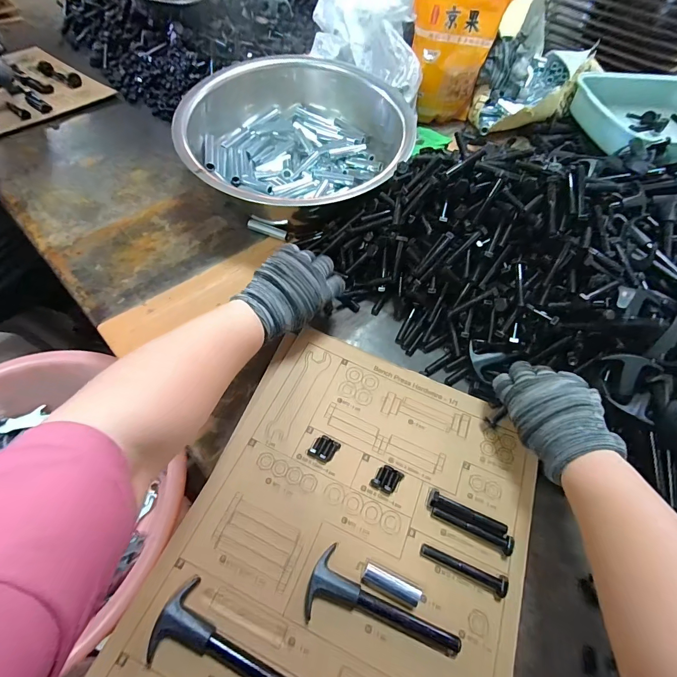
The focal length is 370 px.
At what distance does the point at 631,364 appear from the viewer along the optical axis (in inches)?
15.01

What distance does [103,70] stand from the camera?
82.8 centimetres

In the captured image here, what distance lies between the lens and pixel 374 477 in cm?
37.2

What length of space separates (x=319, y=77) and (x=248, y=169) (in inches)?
6.95

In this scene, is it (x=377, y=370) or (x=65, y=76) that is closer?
(x=377, y=370)

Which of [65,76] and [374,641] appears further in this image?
[65,76]

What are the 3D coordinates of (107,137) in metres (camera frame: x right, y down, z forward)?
(-0.445, -0.386, 0.702)

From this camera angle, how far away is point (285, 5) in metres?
1.06

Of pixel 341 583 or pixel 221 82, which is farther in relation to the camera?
pixel 221 82

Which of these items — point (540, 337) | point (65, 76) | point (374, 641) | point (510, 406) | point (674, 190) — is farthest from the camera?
point (65, 76)

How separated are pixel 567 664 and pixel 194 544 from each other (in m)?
0.34

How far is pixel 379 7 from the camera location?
65.5 cm

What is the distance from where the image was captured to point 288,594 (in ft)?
1.02

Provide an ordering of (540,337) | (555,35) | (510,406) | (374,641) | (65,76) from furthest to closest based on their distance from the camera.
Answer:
(555,35), (65,76), (540,337), (510,406), (374,641)

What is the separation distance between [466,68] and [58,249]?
2.599 ft

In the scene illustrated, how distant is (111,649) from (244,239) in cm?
48.5

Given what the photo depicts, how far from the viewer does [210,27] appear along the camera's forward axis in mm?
850

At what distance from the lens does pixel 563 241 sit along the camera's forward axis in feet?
1.36

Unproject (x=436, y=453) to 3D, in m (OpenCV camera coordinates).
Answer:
(0.105, 0.123, 0.390)

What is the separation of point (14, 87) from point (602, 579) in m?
1.19

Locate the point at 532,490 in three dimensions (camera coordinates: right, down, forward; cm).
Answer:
(19.9, 15.6, 37.5)

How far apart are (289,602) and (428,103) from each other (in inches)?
34.47

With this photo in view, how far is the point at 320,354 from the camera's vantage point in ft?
1.45
